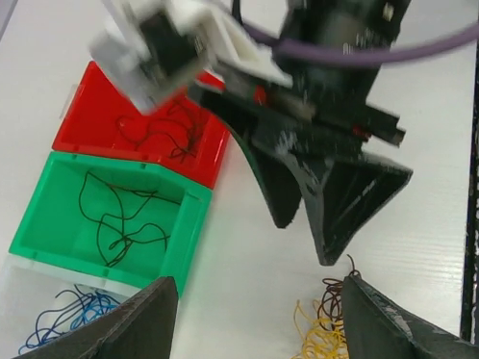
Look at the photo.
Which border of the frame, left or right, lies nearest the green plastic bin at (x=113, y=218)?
Left

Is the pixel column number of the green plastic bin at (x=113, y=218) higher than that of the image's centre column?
No

